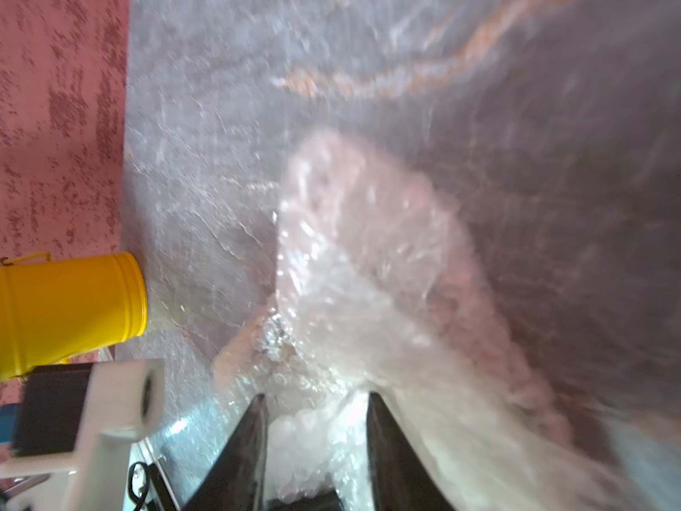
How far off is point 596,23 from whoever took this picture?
Depth: 8.1 cm.
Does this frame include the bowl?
Nope
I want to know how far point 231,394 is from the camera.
Its depth is about 20.8 cm.
